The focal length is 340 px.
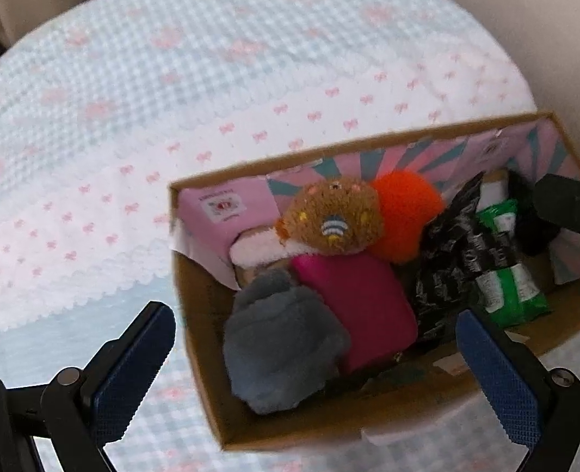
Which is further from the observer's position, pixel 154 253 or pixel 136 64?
pixel 136 64

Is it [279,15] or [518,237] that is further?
[279,15]

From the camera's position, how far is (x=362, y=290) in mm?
244

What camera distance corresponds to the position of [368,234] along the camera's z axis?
9.08 inches

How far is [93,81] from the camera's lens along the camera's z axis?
0.39m

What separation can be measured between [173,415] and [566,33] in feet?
2.26

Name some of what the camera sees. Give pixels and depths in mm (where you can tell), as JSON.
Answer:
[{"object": "box", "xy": [316, 432]}, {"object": "grey plush", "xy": [281, 348], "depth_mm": 206}]

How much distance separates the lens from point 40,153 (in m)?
0.36

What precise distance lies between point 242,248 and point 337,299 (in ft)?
0.29

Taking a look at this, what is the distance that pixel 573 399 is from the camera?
50mm

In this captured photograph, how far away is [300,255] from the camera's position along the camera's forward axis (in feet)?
0.83

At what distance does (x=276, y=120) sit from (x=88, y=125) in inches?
9.95

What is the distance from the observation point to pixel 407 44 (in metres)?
0.35

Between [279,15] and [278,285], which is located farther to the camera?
[279,15]

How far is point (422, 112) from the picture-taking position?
1.075 ft

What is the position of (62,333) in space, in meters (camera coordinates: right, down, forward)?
(-0.235, 0.103, 0.277)

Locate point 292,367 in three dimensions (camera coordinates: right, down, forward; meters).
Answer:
(0.001, 0.083, 0.202)

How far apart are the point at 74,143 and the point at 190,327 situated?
0.32 m
